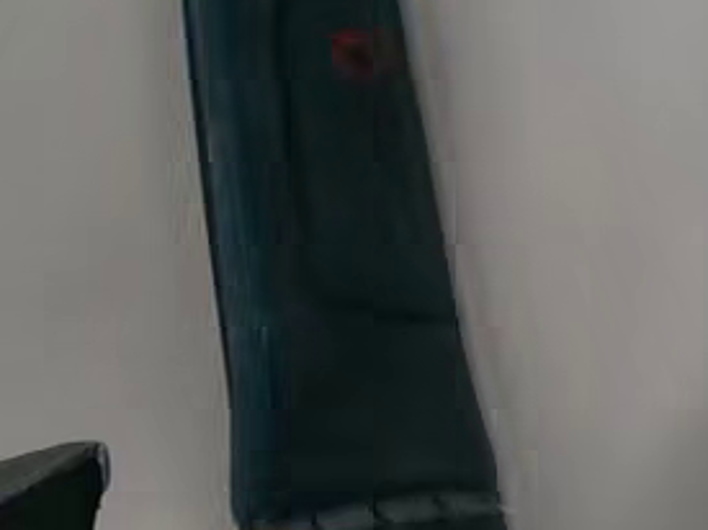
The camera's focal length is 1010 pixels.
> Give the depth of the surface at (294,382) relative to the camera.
around 13.9 cm
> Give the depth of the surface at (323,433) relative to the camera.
around 13.6 cm
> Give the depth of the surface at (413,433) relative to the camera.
around 13.7 cm
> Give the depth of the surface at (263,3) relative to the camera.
around 16.2 cm
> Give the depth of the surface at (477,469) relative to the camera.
around 13.6 cm
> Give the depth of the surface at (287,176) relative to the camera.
around 15.0 cm
